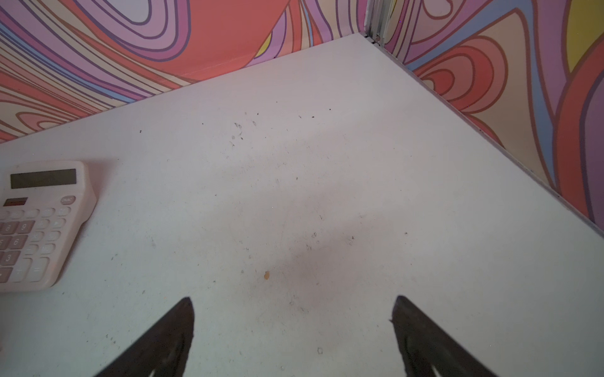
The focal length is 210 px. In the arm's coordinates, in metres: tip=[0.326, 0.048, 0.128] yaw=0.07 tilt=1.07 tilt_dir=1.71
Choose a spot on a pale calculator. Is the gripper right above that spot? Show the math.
Pale calculator: at (47, 199)
Spot straight below the gripper: (304, 325)
Error right in the picture ≈ -0.317 m
Error up in the picture ≈ 0.130 m
Picture right, in the arm's axes = (cos(yaw), sin(yaw)) = (cos(0.07), sin(0.07)) = (0.998, 0.070)
Picture up, in the arm's axes = (-sin(yaw), cos(yaw)) = (-0.070, 0.998)
Move = error right × picture right + error up × picture up = -0.317 × (0.998, 0.070) + 0.130 × (-0.070, 0.998) = (-0.325, 0.108) m
Target = tip + move = (0.326, 0.048) + (-0.325, 0.108) = (0.001, 0.156) m
Length of the move = √((-0.325)² + 0.108²) = 0.342 m
Lined up (within 0.02 m)? 0.342 ≥ 0.02, so no
